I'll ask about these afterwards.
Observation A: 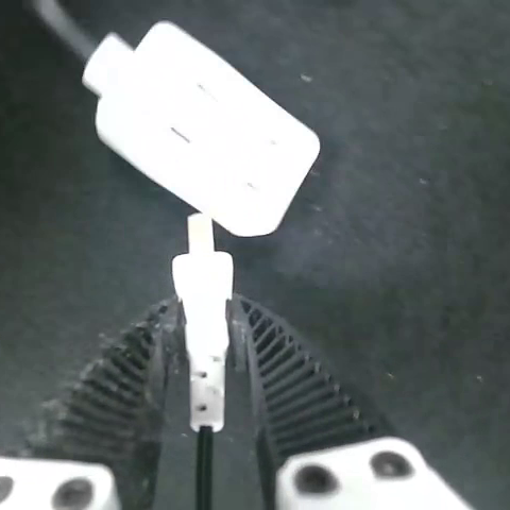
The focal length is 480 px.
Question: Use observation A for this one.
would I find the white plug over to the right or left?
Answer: Left.

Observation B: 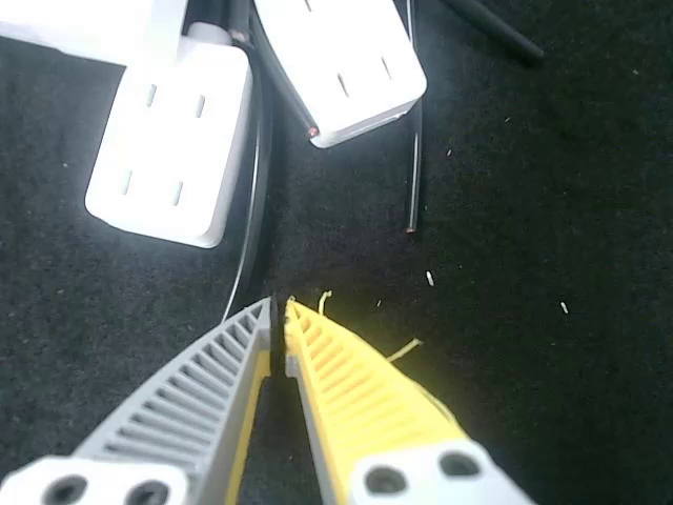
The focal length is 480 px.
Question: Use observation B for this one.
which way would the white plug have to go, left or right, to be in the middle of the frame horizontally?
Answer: Right.

